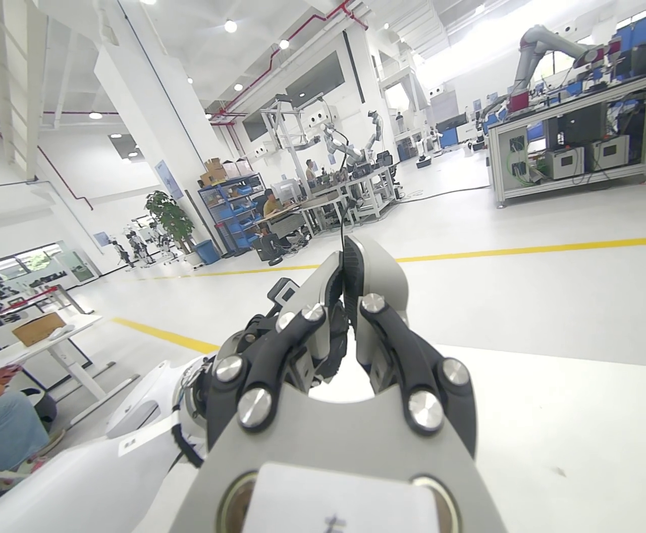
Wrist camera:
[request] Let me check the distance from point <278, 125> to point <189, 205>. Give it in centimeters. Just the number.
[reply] 249
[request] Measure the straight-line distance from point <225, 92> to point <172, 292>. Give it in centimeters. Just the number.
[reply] 568
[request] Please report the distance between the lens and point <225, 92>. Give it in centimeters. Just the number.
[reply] 632
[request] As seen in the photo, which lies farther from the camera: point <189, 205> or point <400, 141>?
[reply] point <400, 141>
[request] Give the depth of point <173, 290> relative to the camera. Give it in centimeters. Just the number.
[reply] 417
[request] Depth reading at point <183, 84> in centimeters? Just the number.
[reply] 442
